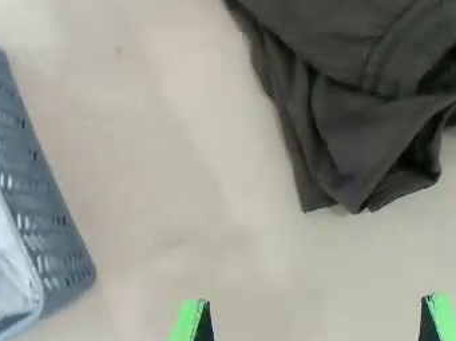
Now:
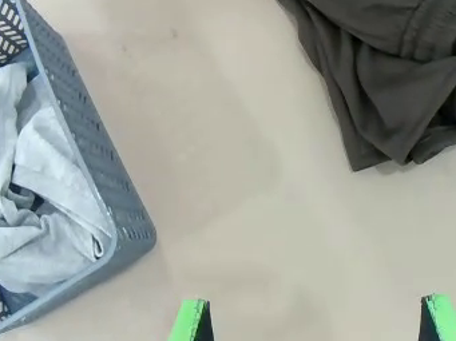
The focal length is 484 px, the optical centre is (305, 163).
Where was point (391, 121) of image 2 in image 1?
[345, 167]
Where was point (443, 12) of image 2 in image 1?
[411, 45]
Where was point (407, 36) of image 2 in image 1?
[369, 69]
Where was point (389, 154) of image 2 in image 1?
[342, 202]
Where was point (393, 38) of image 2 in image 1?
[354, 70]
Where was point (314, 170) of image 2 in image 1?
[263, 209]
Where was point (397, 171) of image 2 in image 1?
[352, 215]
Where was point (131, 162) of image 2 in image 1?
[72, 192]
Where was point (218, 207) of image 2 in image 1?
[161, 245]
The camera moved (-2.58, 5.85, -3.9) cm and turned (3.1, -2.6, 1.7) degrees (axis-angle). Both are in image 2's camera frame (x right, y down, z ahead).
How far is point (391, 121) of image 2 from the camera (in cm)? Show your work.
Same point in image 1: (345, 167)
Lens distortion: small
With the camera's turn undone = (345, 167) rotated by (-3.1, 2.6, -1.7) degrees = (368, 192)
Shift in y = 192 - 121 = 71 px
Pixels from centre = 192 - 163 = 29 px
Depth = (focal length * move down - pixels from centre * move ahead) / shift = (484 * 5.85 - 29 * (-3.9)) / 71 = (2831.4 - (-113.1)) / 71 = 2944.5 / 71 = 41.5 cm
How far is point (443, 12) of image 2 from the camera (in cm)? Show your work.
Same point in image 1: (411, 45)
Lens distortion: too large to triangulate
Estimated depth ~ 40.3 cm
